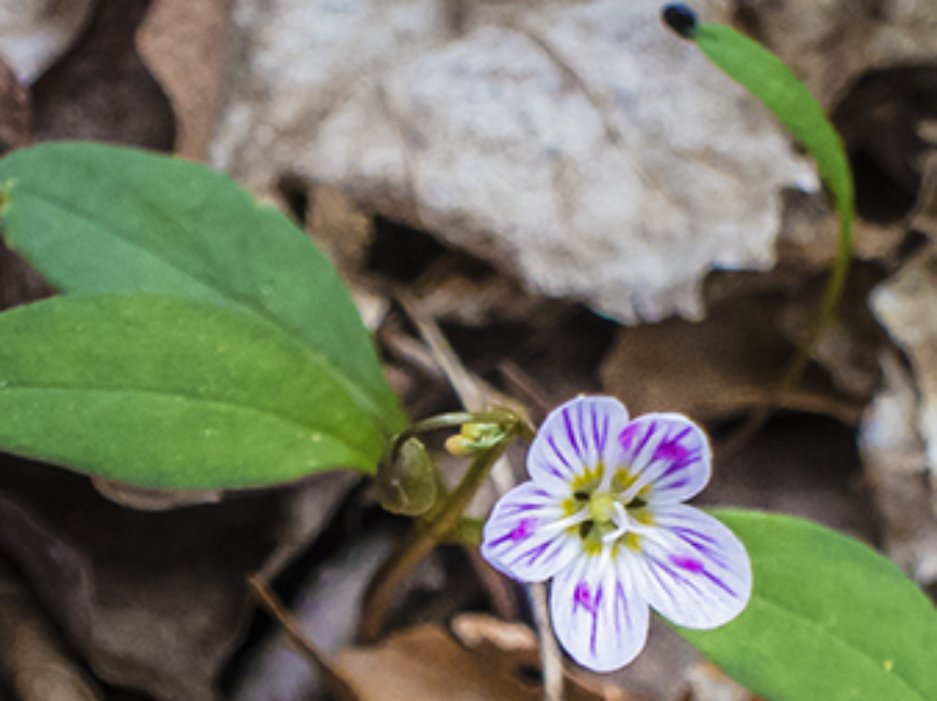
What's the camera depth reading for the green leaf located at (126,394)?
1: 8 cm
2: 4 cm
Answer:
1
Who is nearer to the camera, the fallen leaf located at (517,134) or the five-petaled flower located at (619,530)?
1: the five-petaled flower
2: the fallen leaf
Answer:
1
